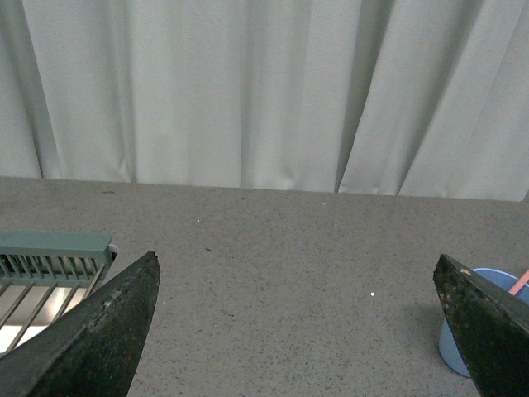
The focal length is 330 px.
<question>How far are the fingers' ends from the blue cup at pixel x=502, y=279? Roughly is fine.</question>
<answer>14 in</answer>
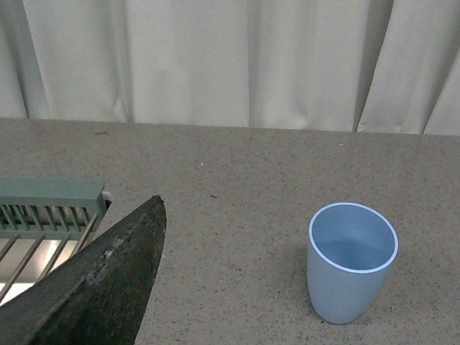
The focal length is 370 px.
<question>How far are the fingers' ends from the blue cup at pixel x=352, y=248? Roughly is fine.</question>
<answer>12 in</answer>
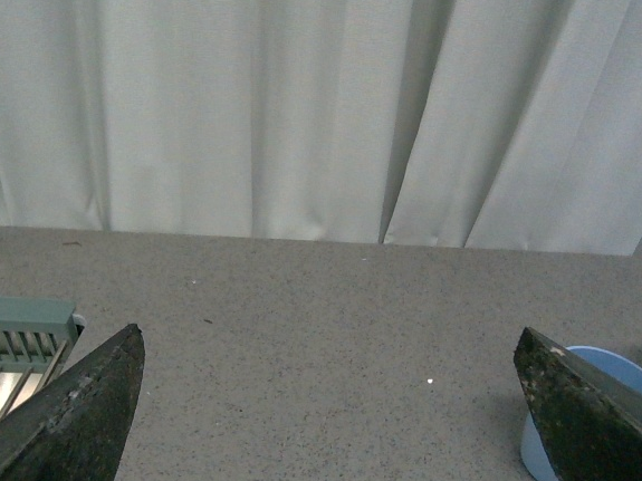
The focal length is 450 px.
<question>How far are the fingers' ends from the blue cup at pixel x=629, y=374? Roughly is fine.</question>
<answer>14 in</answer>
